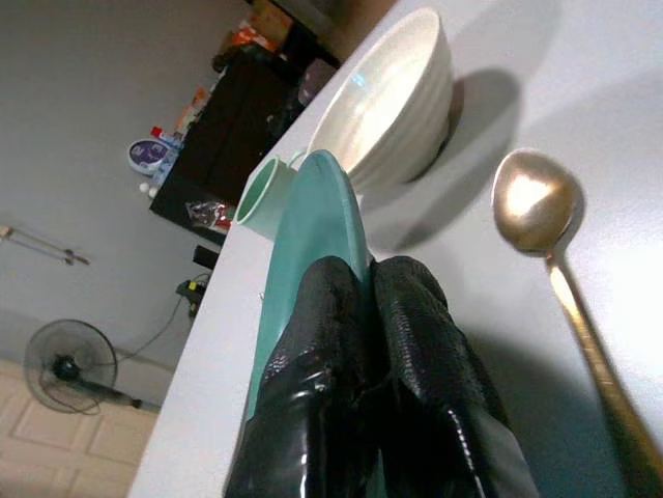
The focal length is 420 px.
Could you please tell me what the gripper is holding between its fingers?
A teal plate
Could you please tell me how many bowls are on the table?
One
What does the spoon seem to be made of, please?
Metal
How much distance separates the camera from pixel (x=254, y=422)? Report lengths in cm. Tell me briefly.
It's about 6.3 centimeters away.
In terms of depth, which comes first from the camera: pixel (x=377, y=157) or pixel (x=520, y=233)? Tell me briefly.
Pixel (x=520, y=233) is closer to the camera.
